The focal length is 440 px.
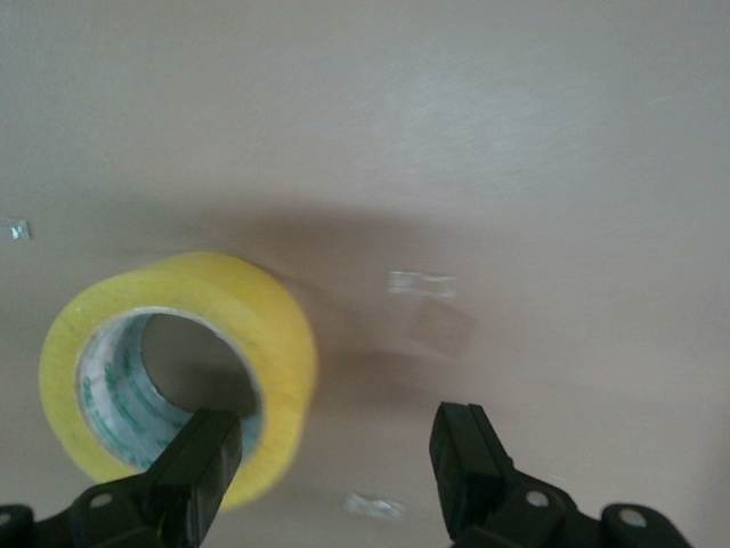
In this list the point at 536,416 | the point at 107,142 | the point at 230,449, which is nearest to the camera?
the point at 230,449

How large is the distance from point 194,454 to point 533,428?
0.17 m

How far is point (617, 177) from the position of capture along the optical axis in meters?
0.21

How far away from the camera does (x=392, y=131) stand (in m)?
0.20

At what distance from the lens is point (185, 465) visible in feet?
0.45

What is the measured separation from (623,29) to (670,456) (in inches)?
8.51

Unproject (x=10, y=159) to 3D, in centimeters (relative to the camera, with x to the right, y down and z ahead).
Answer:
(-17.2, -5.6, 21.1)

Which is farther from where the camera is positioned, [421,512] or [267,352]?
[421,512]

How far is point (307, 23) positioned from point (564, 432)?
23.9 cm

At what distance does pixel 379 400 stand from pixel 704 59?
0.22m

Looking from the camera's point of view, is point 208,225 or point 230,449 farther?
point 208,225

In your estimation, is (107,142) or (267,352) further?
(107,142)

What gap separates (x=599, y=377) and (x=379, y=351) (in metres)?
0.12

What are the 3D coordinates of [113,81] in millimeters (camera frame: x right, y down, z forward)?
(-118, -90, 203)

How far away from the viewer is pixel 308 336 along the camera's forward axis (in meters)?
0.22

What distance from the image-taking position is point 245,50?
0.20 metres

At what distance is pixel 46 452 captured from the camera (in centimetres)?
24.4

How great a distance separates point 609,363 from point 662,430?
50 mm

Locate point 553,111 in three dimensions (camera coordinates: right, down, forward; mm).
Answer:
(85, -76, 201)

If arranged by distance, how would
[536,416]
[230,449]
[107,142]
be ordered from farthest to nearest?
[536,416], [107,142], [230,449]

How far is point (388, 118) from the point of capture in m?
0.20

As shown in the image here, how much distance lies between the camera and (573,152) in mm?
205

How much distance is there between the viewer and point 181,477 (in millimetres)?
130
